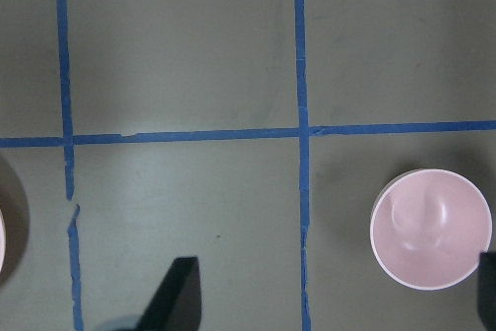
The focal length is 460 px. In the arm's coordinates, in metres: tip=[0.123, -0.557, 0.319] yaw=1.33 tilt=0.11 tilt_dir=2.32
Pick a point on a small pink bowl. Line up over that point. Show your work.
Small pink bowl: at (432, 221)
Where the gripper would land: (299, 150)
Gap right in the image: about 0.141 m
Gap up in the image: about -0.080 m
Image right, in the arm's axes = (cos(yaw), sin(yaw)) = (cos(1.33), sin(1.33)) = (0.238, 0.971)
Image up, in the arm's axes = (-sin(yaw), cos(yaw)) = (-0.971, 0.238)
Move = gap right * image right + gap up * image up = 0.141 * (0.238, 0.971) + (-0.080) * (-0.971, 0.238) = (0.111, 0.118) m
Target = tip + move = (0.123, -0.557) + (0.111, 0.118) = (0.234, -0.439) m
Length of the move = sqrt(0.111^2 + 0.118^2) = 0.162 m
Lined up already (within 0.02 m)? 0.162 >= 0.02, so no
